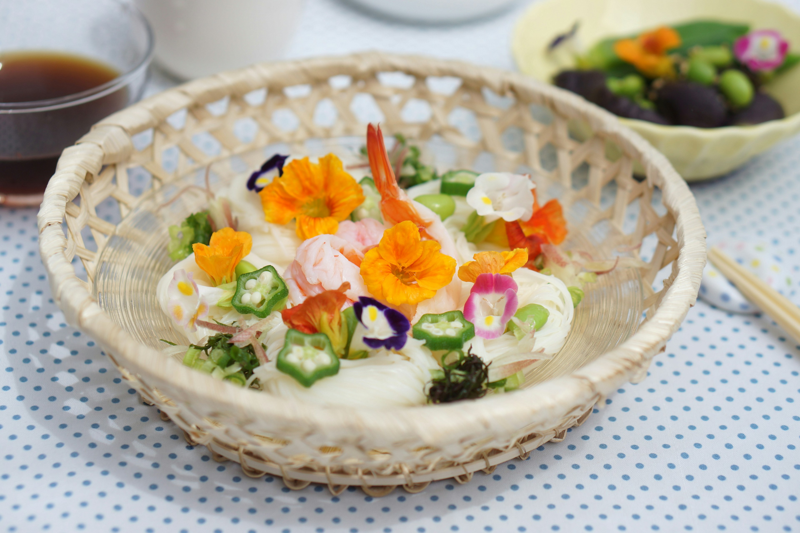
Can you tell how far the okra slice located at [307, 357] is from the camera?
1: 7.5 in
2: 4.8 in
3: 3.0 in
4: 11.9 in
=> 4
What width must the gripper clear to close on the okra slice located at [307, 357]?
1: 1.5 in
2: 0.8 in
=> 2
